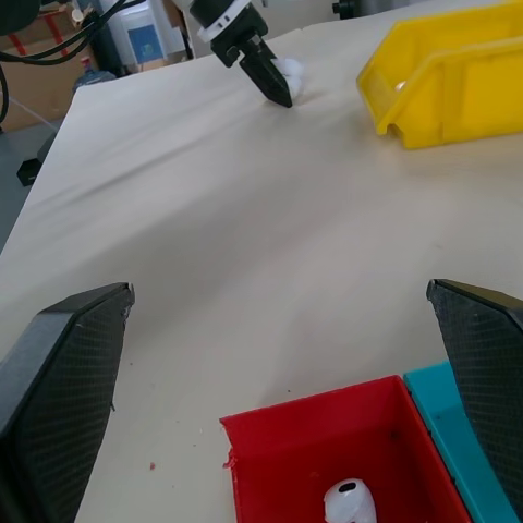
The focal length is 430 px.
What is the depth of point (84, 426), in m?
0.073
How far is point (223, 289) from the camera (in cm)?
26.9
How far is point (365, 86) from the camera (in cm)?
42.3
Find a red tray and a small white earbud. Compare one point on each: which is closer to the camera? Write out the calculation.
Red tray: pixel (361, 430), depth ~ 17.1 cm
Small white earbud: pixel (349, 503), depth ~ 14.2 cm
Comparison: 14.2 < 17.1
Closer to the camera: small white earbud
